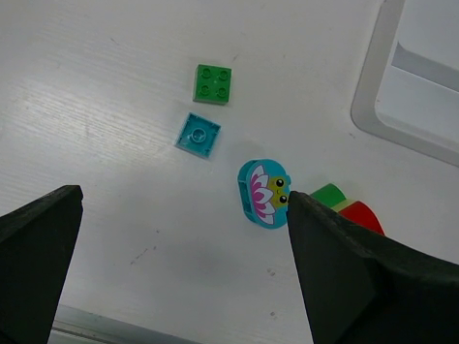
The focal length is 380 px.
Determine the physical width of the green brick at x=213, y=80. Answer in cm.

3.3 centimetres

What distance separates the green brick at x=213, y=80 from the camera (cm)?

34.9 centimetres

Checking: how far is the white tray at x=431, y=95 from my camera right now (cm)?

39.9 centimetres

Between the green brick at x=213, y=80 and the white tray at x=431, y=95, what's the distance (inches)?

9.4 inches

